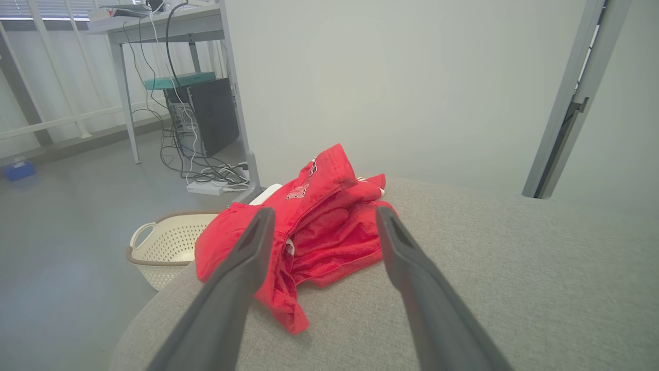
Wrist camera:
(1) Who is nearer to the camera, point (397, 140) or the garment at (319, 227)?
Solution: the garment at (319, 227)
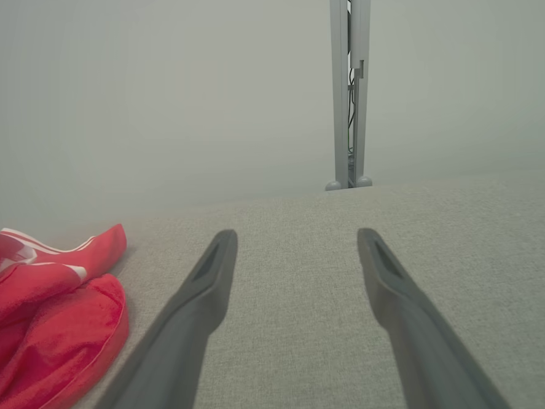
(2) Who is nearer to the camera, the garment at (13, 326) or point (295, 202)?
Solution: the garment at (13, 326)
